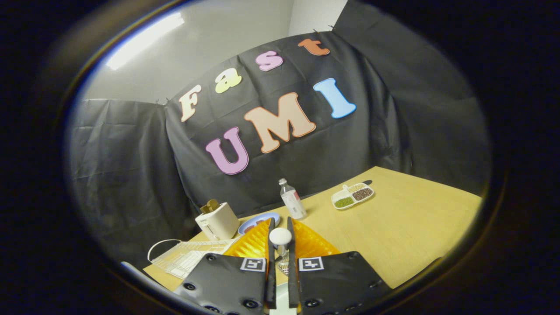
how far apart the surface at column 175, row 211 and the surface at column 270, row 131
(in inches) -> They're about 37.2 inches apart.
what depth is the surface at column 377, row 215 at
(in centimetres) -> It's roughly 31.0 centimetres from the lens.
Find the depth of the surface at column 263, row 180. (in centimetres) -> The surface at column 263, row 180 sits about 91.9 centimetres away.
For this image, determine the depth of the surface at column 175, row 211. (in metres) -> Its depth is about 0.757 metres.
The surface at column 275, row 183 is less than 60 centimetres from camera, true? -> No
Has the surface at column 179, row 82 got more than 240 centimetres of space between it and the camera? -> No
